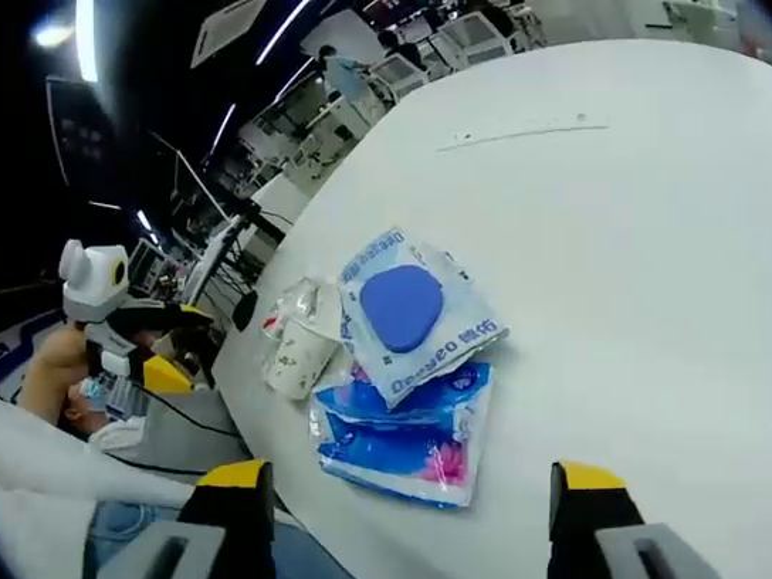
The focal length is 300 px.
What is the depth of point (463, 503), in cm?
16.4
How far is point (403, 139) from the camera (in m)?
0.592
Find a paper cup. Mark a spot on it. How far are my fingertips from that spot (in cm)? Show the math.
Where the fingertips would meet: at (429, 452), depth ≈ 12.8 cm
Paper cup: at (301, 355), depth ≈ 30.4 cm
Ahead = object depth - fingertip depth = 30.4 - 12.8 = 17.6 cm
Right of the fingertips ≈ -12.1 cm
Down from the fingertips ≈ -2.9 cm
Total distance = √(ahead² + right² + down²) = √(17.6² + (-12.1)² + (-2.9)²) = 21.6 cm
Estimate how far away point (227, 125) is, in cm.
367.3
